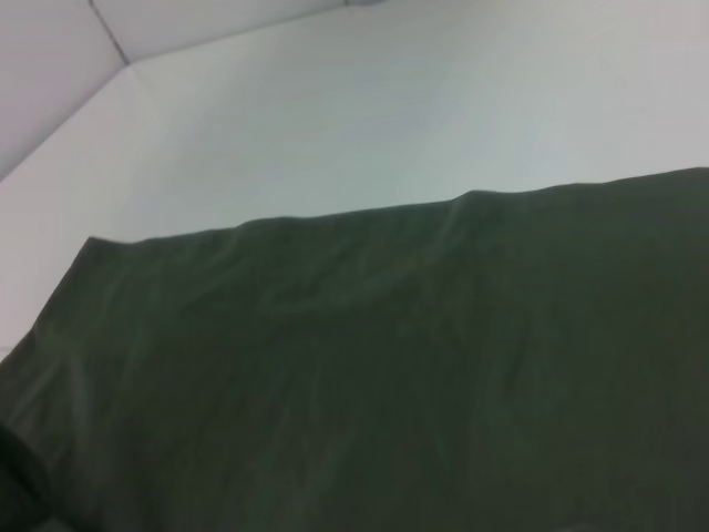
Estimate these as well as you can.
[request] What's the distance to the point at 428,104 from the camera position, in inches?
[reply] approx. 24.0 inches
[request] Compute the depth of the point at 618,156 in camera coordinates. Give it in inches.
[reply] approx. 17.7 inches
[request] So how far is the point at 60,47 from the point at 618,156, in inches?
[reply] approx. 33.6 inches
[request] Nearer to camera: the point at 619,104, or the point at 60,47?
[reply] the point at 619,104
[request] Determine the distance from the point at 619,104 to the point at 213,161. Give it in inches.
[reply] approx. 15.2 inches
